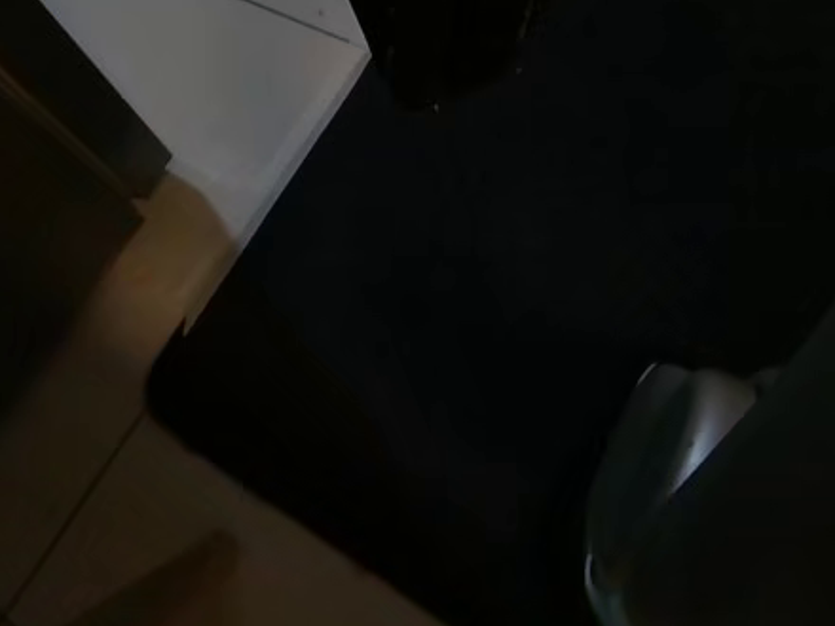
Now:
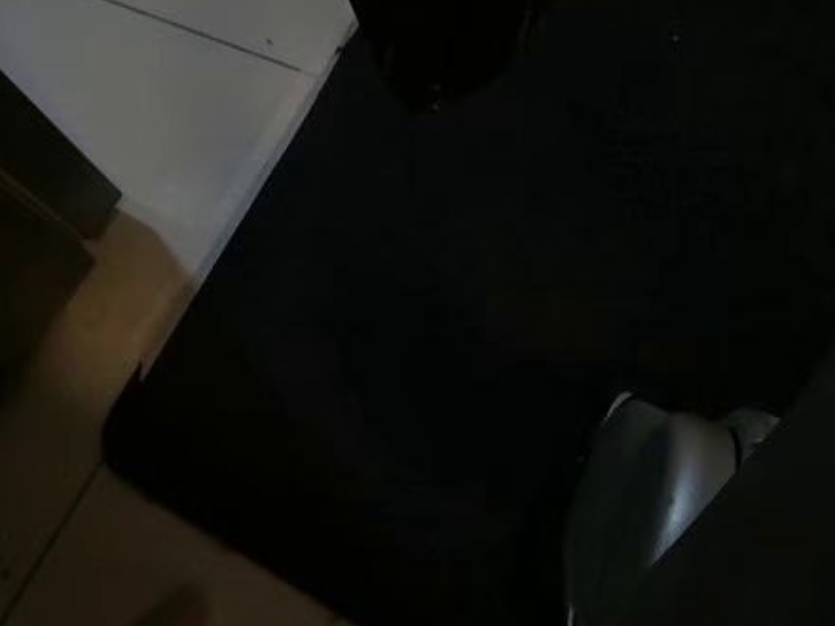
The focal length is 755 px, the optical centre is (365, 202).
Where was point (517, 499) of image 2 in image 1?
[543, 470]
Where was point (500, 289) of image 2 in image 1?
[537, 265]
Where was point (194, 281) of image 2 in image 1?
[238, 243]
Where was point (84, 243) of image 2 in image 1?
[134, 201]
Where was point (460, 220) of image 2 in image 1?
[501, 197]
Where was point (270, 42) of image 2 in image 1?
[321, 14]
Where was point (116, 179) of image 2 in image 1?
[167, 140]
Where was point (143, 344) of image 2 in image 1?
[187, 301]
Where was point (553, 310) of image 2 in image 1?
[589, 289]
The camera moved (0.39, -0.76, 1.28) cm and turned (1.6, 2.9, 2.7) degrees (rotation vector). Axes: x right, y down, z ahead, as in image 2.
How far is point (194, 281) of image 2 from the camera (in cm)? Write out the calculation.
In image 1: (238, 243)
Lens distortion: small
Corrected for the turn = (238, 243) rotated by (-1.6, -2.9, -2.7) degrees = (201, 272)
Disparity in y = 272 − 281 = -9 px, too small to triangulate
Depth by eye ≈ 66.2 cm
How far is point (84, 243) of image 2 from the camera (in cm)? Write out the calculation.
In image 1: (134, 201)
Lens distortion: small
Corrected for the turn = (134, 201) rotated by (-1.6, -2.9, -2.7) degrees = (92, 234)
Disparity in y = 234 − 243 = -9 px, too small to triangulate
Depth by eye ≈ 67.7 cm
